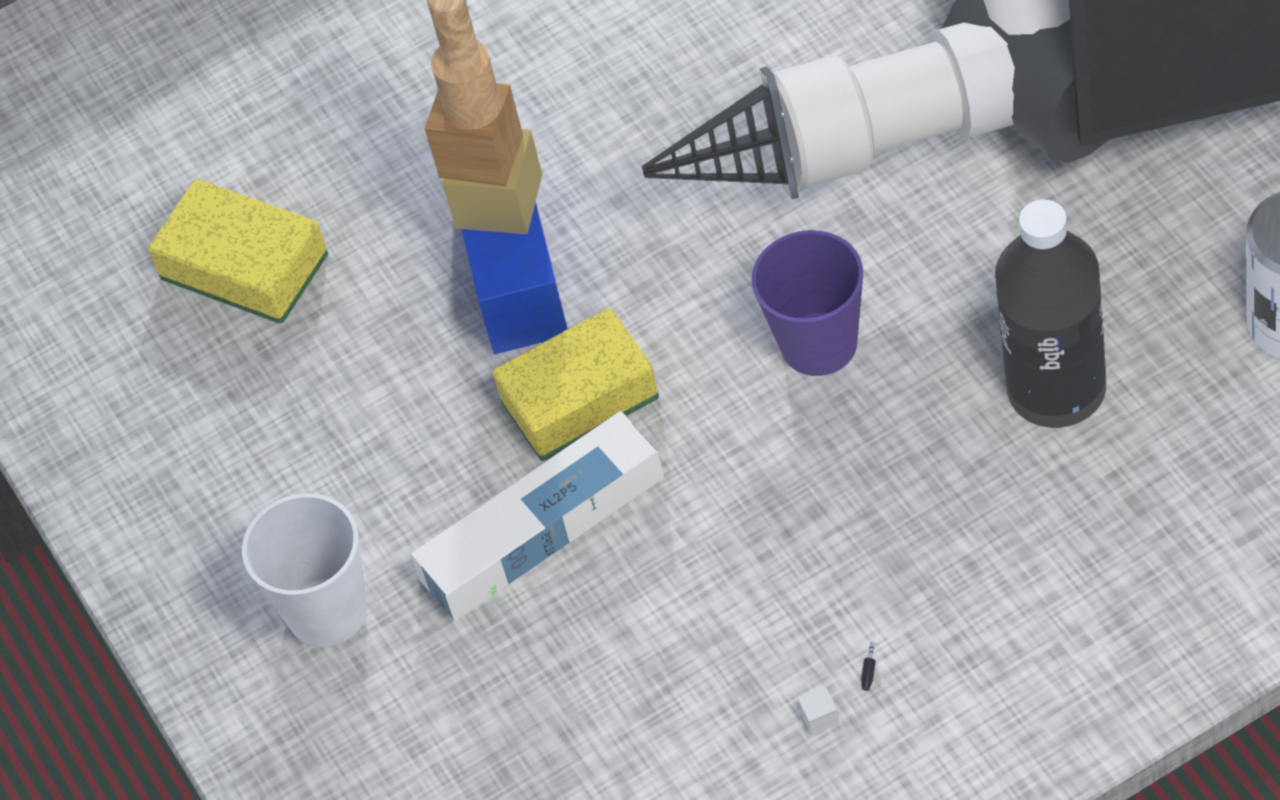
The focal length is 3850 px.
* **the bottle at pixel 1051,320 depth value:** 8 feet
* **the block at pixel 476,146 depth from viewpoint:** 9 feet
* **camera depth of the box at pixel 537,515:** 9 feet
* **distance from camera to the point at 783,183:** 9 feet
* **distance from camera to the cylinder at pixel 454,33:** 8 feet
